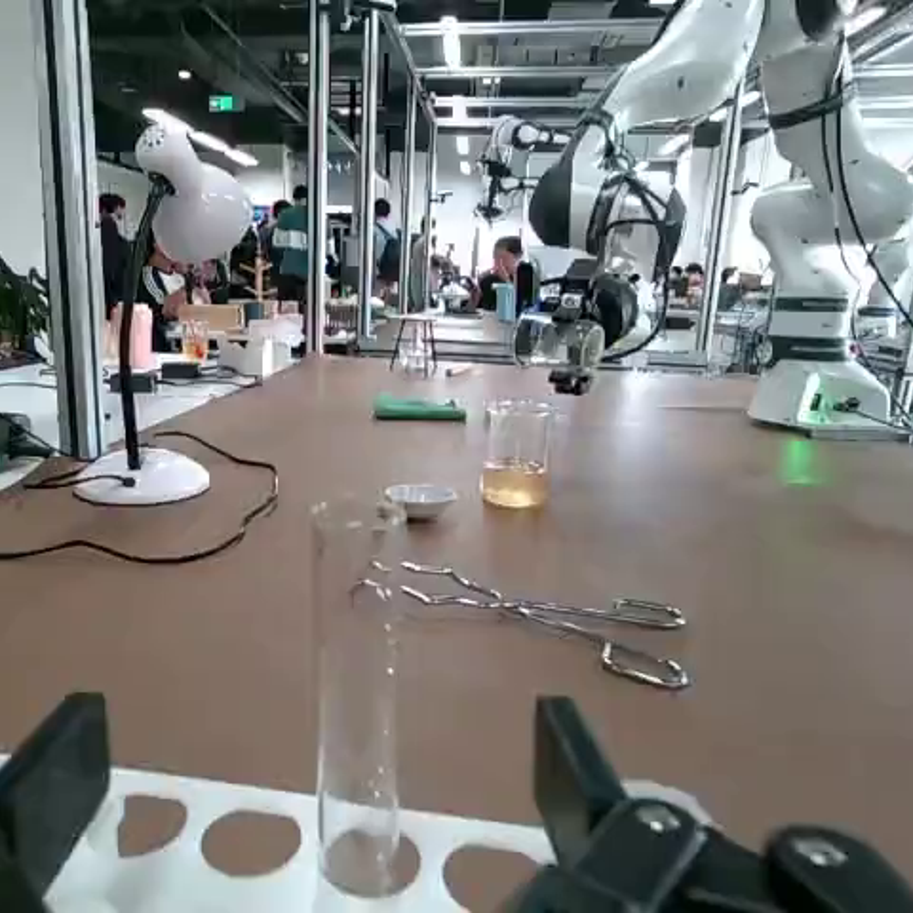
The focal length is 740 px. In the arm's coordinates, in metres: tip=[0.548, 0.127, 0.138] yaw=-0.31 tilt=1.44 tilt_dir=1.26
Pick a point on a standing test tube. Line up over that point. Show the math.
Standing test tube: pixel (356, 687)
Where the gripper would land: (325, 706)
Error right in the image ~ 0.006 m
Error up in the image ~ -0.003 m
Image right, in the arm's axes = (cos(yaw), sin(yaw)) = (cos(-0.31), sin(-0.31)) = (0.952, -0.305)
Image up, in the arm's axes = (-sin(yaw), cos(yaw)) = (0.305, 0.952)
Move = error right * image right + error up * image up = 0.006 * (0.952, -0.305) + (-0.003) * (0.305, 0.952) = (0.005, -0.005) m
Goal = tip + move = (0.548, 0.127) + (0.005, -0.005) = (0.553, 0.122) m
Distance to move = sqrt(0.005**2 + (-0.005)**2) = 0.007 m
Lined up before the move (within 0.02 m)? 0.007 < 0.02, so yes
